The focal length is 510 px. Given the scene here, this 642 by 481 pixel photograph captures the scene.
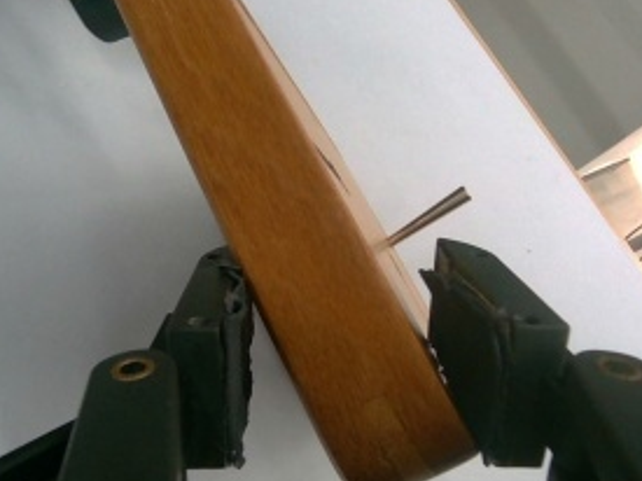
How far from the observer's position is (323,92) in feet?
1.01

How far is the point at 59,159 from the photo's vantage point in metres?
0.20

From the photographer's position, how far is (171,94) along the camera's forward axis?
8.9 cm

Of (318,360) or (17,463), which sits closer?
(17,463)

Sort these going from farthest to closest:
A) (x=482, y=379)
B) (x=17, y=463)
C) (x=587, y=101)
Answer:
(x=587, y=101) → (x=482, y=379) → (x=17, y=463)

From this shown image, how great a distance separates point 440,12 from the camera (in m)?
0.46

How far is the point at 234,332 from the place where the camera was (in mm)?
77

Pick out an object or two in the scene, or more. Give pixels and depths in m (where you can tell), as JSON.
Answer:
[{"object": "block", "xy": [262, 194], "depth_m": 0.086}, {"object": "stick", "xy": [426, 215]}]

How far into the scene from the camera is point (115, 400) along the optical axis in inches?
2.40

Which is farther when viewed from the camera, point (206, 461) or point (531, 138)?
point (531, 138)

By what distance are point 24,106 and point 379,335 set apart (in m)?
0.19

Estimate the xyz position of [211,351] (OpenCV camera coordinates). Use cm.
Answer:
(-1.6, 1.6, 7.1)

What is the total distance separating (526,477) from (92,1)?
0.891 ft

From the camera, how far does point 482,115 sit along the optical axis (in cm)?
40.2

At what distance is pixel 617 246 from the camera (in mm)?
416

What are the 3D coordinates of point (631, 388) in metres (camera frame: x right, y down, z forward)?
(0.040, 0.019, 0.066)

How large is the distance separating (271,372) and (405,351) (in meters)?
0.13

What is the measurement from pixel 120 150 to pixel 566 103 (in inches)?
68.85
